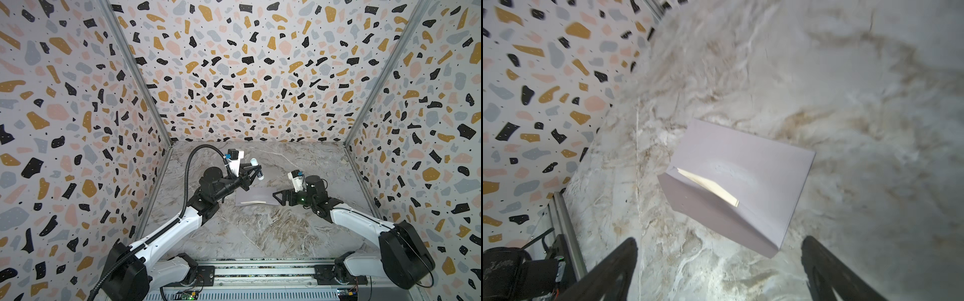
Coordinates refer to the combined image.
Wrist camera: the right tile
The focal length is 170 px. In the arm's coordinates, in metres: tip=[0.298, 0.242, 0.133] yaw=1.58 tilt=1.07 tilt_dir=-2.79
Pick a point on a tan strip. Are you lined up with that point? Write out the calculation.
Tan strip: pixel (708, 186)
Going straight down, the gripper lands at: (774, 247)
Offset right in the picture ≈ -0.086 m
Offset up in the picture ≈ 0.077 m
Picture right, in the arm's axes = (cos(yaw), sin(yaw)) = (cos(1.58), sin(1.58)) = (-0.009, 1.000)
Picture up, in the arm's axes = (-sin(yaw), cos(yaw)) = (-1.000, -0.009)
Move = offset right × picture right + offset up × picture up = -0.086 × (-0.009, 1.000) + 0.077 × (-1.000, -0.009) = (-0.076, -0.087) m
Goal = tip + move = (0.298, 0.242) + (-0.076, -0.087) = (0.222, 0.155) m
Length of the move = √((-0.076)² + (-0.087)²) = 0.116 m
Lined up (within 0.02 m)? 0.116 ≥ 0.02, so no
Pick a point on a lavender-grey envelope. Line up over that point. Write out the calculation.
Lavender-grey envelope: pixel (742, 160)
Going straight down, the gripper lands at: (774, 247)
Offset right in the picture ≈ -0.026 m
Offset up in the picture ≈ 0.100 m
Picture right, in the arm's axes = (cos(yaw), sin(yaw)) = (cos(1.58), sin(1.58)) = (-0.009, 1.000)
Picture up, in the arm's axes = (-sin(yaw), cos(yaw)) = (-1.000, -0.009)
Move = offset right × picture right + offset up × picture up = -0.026 × (-0.009, 1.000) + 0.100 × (-1.000, -0.009) = (-0.100, -0.027) m
Goal = tip + move = (0.298, 0.242) + (-0.100, -0.027) = (0.198, 0.215) m
Length of the move = √((-0.100)² + (-0.027)²) = 0.104 m
Lined up already (within 0.02 m)? 0.104 ≥ 0.02, so no
